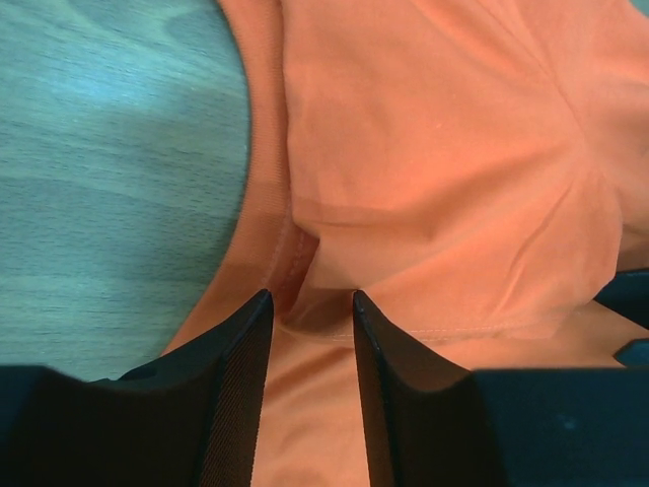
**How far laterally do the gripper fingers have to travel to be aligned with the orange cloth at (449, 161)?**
0.058 m right.

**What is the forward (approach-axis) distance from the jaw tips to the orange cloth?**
About 0.053 m.

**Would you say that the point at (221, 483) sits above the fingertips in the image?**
No.

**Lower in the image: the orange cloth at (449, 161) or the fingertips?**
The fingertips.

